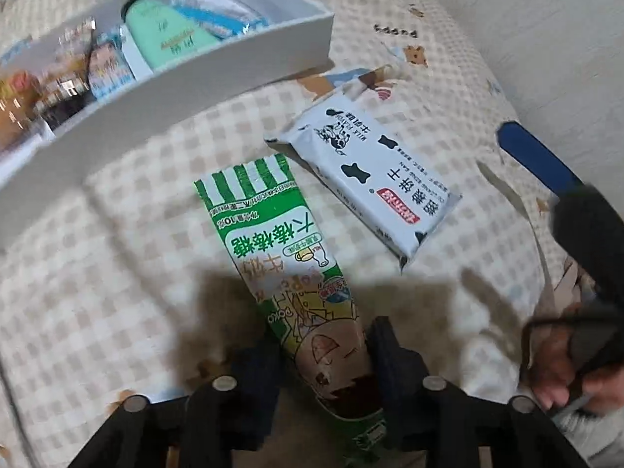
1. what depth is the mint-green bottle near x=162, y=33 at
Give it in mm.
Approx. 149 mm
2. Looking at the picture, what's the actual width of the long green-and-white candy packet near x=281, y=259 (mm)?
Approx. 32 mm
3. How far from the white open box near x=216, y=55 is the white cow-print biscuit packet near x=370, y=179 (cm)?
Approx. 9.8 cm
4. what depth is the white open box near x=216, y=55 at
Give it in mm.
Approx. 119 mm
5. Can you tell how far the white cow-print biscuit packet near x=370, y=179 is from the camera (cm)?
Approx. 13.6 cm
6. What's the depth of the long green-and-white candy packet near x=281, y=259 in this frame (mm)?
Approx. 114 mm
